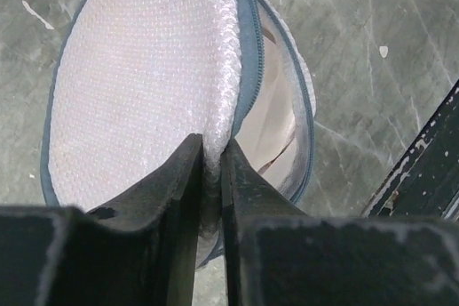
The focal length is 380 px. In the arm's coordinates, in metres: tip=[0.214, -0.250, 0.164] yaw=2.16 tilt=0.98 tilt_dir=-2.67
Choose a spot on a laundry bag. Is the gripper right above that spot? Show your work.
Laundry bag: pixel (180, 65)
Spot straight below the gripper: (186, 136)
Offset right in the image ≈ -0.012 m
Offset up in the image ≈ 0.032 m
Image right, in the arm's axes = (cos(yaw), sin(yaw)) = (cos(2.16), sin(2.16)) = (-0.556, 0.831)
Image up, in the arm's axes = (-sin(yaw), cos(yaw)) = (-0.831, -0.556)
Move = offset right * image right + offset up * image up = -0.012 * (-0.556, 0.831) + 0.032 * (-0.831, -0.556) = (-0.020, -0.028) m
Goal = tip + move = (0.214, -0.250) + (-0.020, -0.028) = (0.194, -0.278) m
Distance to move = sqrt((-0.020)^2 + (-0.028)^2) = 0.034 m
Lined up (within 0.02 m)? 0.034 >= 0.02, so no
